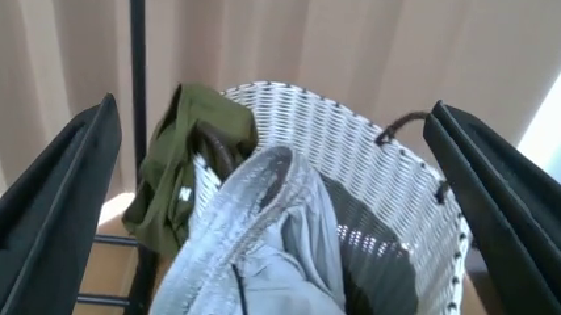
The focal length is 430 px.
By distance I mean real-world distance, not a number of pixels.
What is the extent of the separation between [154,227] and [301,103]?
354mm

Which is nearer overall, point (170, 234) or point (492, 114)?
point (170, 234)

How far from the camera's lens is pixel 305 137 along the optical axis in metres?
0.774

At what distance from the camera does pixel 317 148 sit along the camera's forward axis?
765 mm

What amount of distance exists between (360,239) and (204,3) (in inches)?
19.64

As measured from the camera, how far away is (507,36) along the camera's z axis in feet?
2.724

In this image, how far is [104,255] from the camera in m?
0.870

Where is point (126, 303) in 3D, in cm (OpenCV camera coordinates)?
(-29.3, 27.8, 79.3)

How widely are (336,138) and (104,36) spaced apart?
0.489 m

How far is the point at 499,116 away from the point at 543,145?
0.117m

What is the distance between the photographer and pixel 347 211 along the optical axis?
2.341 ft

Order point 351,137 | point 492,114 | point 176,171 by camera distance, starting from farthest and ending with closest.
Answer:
1. point 492,114
2. point 351,137
3. point 176,171

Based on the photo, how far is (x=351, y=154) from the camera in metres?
0.704

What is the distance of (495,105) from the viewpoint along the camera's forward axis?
928mm

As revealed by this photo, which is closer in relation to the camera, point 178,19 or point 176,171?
point 176,171

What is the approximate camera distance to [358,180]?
693 millimetres

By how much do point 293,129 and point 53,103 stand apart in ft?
1.708

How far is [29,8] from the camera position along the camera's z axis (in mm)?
731

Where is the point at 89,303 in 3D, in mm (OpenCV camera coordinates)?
(-362, 278, 784)

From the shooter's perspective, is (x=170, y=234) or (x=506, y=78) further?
(x=506, y=78)

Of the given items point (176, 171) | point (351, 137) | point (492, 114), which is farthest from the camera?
point (492, 114)

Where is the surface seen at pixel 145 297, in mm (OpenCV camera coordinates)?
(-263, 270, 810)

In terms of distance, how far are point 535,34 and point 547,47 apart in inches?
1.69
